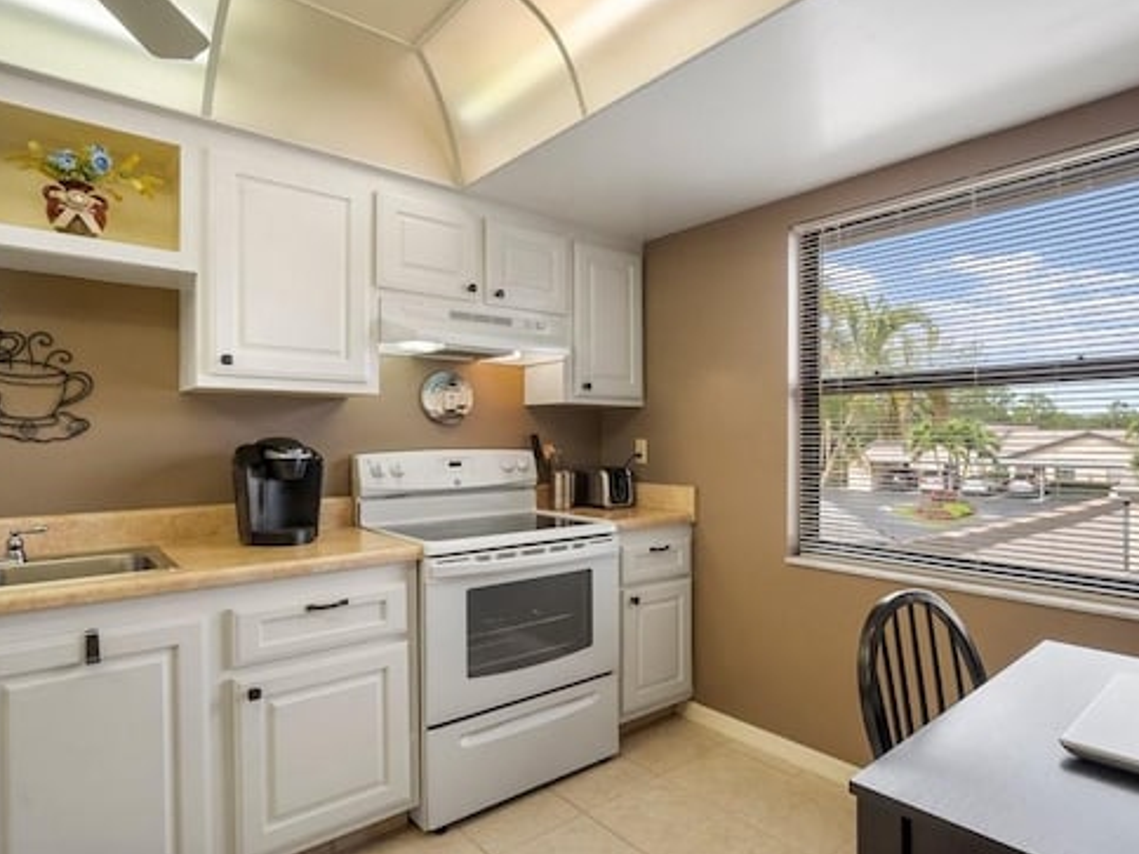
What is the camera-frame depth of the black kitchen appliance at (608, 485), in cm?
312.1
